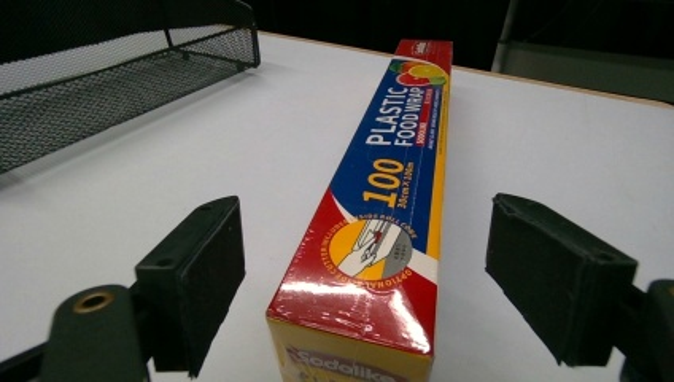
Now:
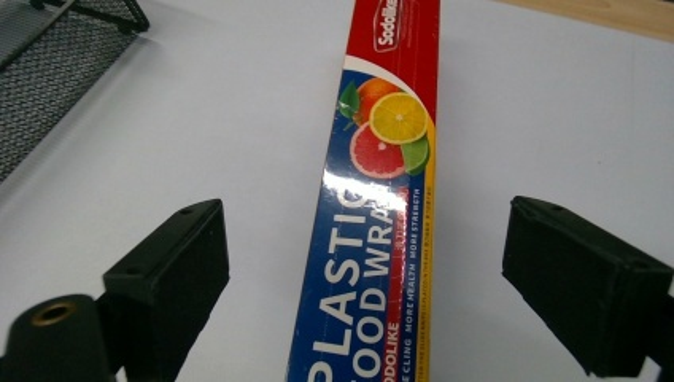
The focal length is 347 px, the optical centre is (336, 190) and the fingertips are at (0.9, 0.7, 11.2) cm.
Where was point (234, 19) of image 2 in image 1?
[314, 71]
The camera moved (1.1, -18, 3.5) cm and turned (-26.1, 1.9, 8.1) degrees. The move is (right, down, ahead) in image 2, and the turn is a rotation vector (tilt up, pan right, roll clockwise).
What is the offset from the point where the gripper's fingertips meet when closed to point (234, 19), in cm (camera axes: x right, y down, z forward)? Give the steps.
Match in image 1: (314, 71)
Lens distortion: small
Corrected for the turn = (314, 71) rotated by (26.1, -1.9, -8.1) degrees = (257, -150)
Parallax in y = -150 − 19 = -169 px
Pixels from centre = -150 − 190 = -340 px
Depth = (focal length × move down − pixels from centre × move ahead) / parallax = (347 × (-18) − (-340) × 3.5) / (-169) = (-6246 − (-1190)) / (-169) = -5056 / (-169) = 29.9 cm
Right of the camera = (x − centre x) × depth / focal length = (234 − 336) × 29.9 / 347 = -8.8 cm
Down from the camera = (y − centre y) × depth / focal length = (19 − 190) × 29.9 / 347 = -14.7 cm
From the fingertips = (right, down, depth) − fingertips = (-8.8, -14.7, 29.9) − (0.9, 0.7, 11.2) = (-9.7, -15.4, 18.7) cm
Between the fingers? no
